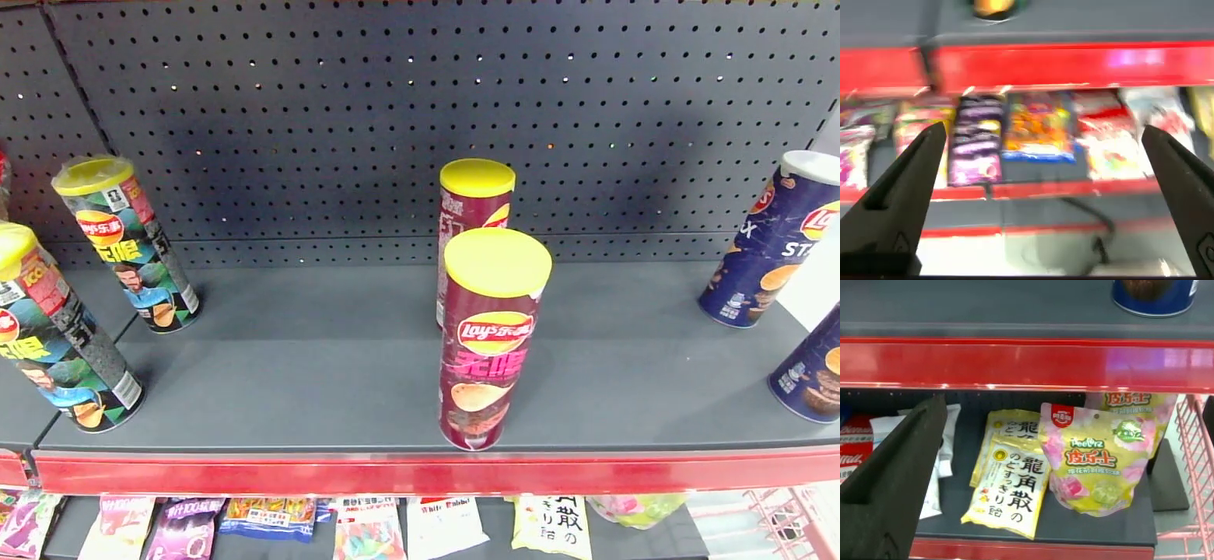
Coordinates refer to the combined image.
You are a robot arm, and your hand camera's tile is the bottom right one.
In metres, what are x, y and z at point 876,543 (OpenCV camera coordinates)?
(-0.034, 0.028, 0.077)

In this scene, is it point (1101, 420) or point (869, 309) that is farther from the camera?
point (1101, 420)

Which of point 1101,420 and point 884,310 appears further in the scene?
point 1101,420

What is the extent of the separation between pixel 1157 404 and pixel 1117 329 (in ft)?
1.18

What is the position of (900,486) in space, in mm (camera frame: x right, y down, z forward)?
(-34, 18, 90)

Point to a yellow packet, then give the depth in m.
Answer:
(1013, 484), 0.607 m

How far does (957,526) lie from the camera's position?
0.58 m

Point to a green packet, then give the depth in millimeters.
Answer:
[1105, 464], 506 millimeters

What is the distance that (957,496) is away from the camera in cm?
62.1

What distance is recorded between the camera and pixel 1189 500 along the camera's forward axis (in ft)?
3.82

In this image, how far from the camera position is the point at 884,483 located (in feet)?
0.28

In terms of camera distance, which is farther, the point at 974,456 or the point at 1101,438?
the point at 974,456

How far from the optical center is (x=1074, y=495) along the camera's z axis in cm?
56.1

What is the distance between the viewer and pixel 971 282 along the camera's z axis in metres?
0.30

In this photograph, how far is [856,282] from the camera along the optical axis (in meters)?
0.32

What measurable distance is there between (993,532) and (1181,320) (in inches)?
17.92

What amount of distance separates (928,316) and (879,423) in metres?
0.47

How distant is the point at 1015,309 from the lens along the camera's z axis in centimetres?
26.6

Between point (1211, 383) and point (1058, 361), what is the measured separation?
4.86 inches
